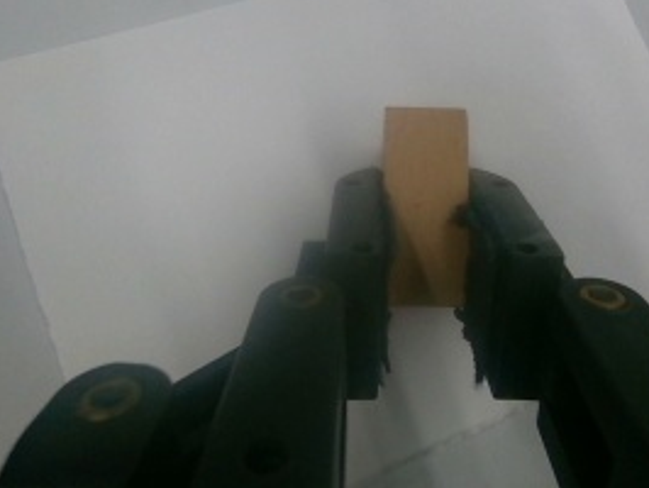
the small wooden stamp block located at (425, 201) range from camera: 9.2 centimeters
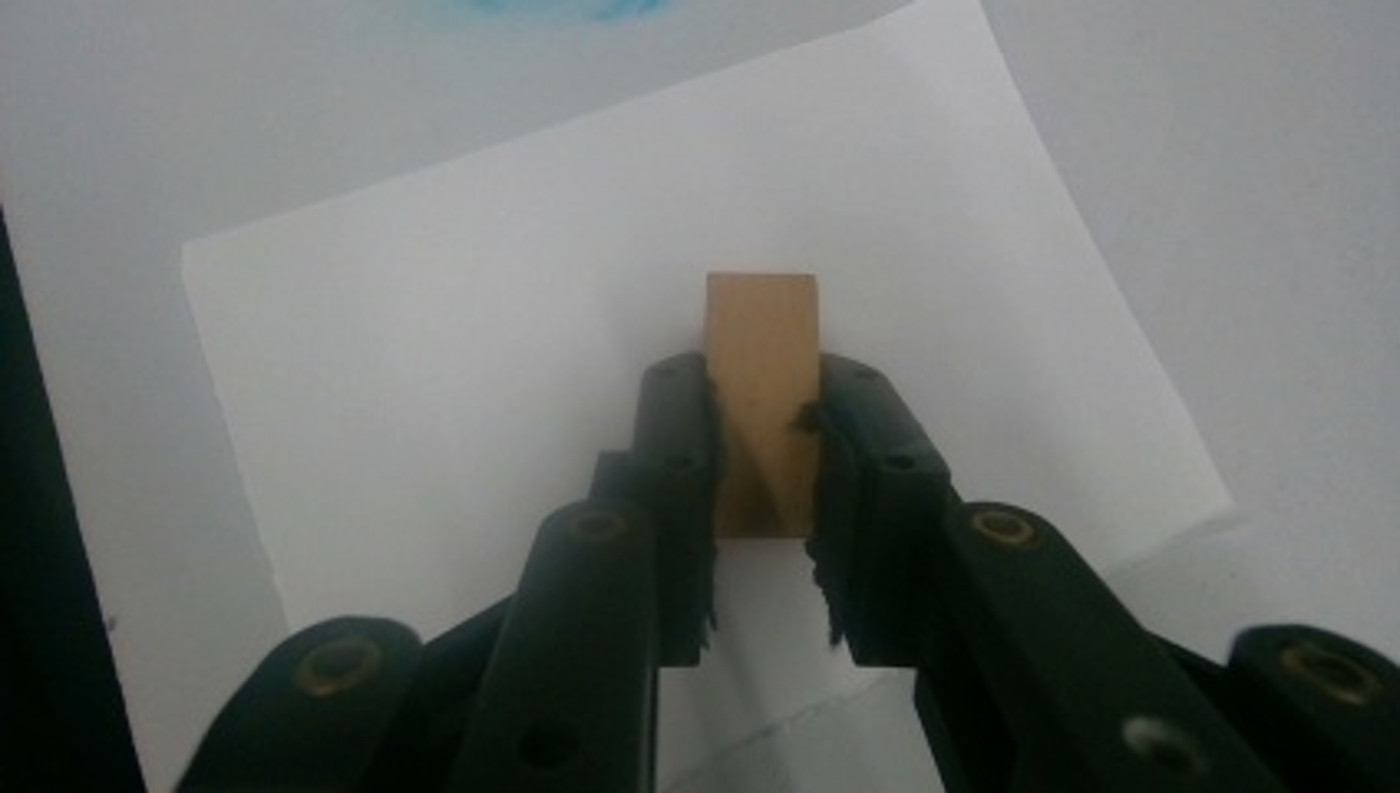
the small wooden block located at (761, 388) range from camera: 9.3 centimeters
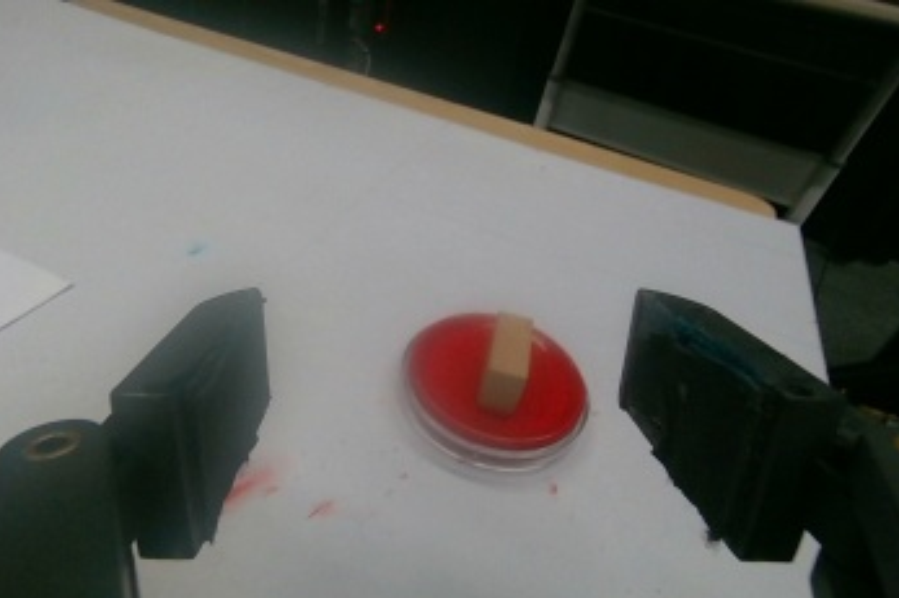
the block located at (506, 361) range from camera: 21.2 centimeters
